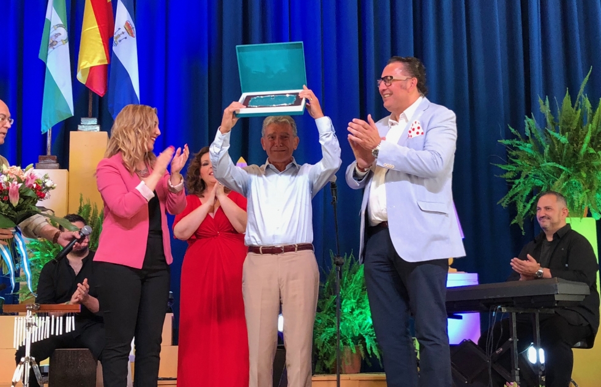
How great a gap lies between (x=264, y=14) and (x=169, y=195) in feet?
9.55

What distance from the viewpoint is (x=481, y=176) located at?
564cm

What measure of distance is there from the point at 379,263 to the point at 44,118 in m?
3.45

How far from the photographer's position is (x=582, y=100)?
18.0 ft

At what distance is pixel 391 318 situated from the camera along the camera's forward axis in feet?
8.70

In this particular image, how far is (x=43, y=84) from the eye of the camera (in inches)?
211

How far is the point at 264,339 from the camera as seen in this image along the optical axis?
9.69ft

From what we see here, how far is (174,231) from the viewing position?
143 inches

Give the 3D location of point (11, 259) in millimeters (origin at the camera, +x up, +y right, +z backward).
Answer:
(-299, -1301, -2838)

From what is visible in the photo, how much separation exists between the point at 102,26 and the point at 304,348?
3521 millimetres

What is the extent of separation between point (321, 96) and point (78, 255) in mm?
2427

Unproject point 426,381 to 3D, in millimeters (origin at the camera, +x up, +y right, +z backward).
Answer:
(-736, 494, -2467)

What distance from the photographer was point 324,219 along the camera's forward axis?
5.34 metres

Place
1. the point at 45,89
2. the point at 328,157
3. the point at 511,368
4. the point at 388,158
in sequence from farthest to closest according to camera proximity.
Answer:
1. the point at 45,89
2. the point at 511,368
3. the point at 328,157
4. the point at 388,158

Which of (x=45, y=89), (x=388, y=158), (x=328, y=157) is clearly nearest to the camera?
(x=388, y=158)

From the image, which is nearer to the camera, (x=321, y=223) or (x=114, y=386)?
(x=114, y=386)

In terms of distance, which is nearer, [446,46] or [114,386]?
[114,386]

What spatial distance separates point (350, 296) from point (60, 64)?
296cm

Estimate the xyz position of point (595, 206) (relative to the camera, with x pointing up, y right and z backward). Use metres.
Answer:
(-0.10, 2.26, -4.84)

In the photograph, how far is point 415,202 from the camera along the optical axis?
264 centimetres

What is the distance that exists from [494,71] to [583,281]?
2495 mm

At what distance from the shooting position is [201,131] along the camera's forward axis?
210 inches

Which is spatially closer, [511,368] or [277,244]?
[277,244]
